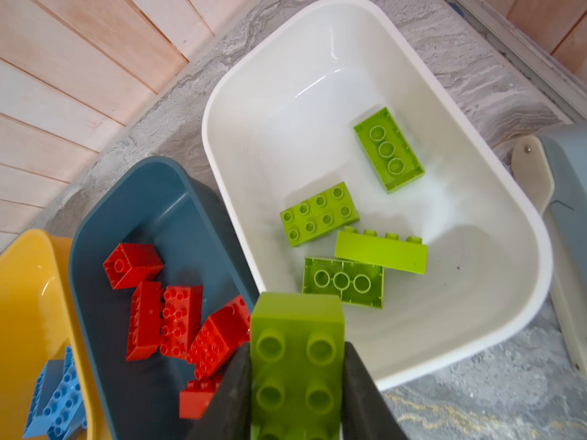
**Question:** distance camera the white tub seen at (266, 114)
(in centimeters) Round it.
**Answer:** 25 cm

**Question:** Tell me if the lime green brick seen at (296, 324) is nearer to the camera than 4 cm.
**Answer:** no

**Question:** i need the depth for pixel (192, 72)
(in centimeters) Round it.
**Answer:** 31 cm

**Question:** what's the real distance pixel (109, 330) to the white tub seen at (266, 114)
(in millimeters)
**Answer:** 254 mm

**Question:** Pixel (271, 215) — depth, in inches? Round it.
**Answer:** 9 in

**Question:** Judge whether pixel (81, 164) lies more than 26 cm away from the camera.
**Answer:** yes

